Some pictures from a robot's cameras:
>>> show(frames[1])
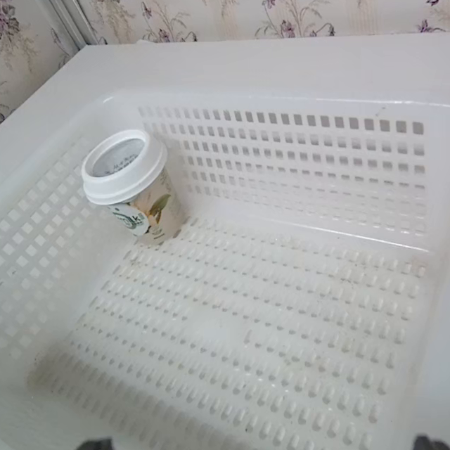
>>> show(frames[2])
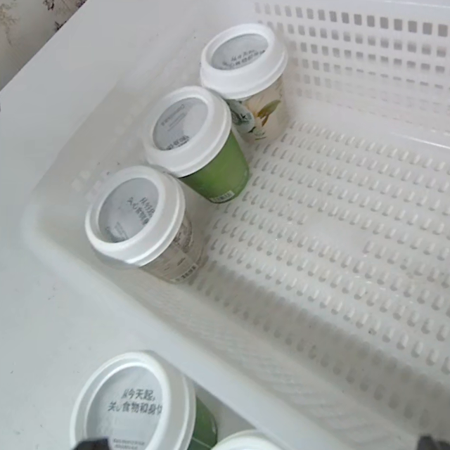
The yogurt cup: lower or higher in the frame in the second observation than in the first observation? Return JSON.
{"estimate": "higher"}

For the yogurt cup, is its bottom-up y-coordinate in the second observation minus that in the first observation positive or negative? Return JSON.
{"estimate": "positive"}

